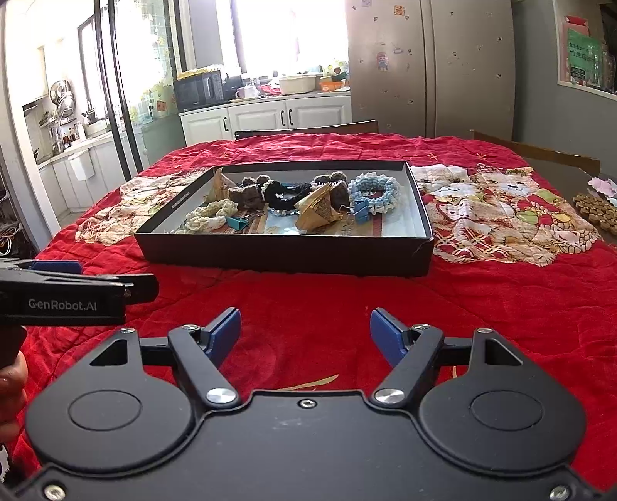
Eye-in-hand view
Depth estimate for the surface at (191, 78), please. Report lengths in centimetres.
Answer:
Approximately 180.7 cm.
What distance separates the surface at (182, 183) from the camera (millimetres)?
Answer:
Approximately 536 mm.
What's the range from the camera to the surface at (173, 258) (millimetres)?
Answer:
Approximately 297 mm.
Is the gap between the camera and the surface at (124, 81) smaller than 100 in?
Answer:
Yes.
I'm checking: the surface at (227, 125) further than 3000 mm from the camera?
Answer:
No.
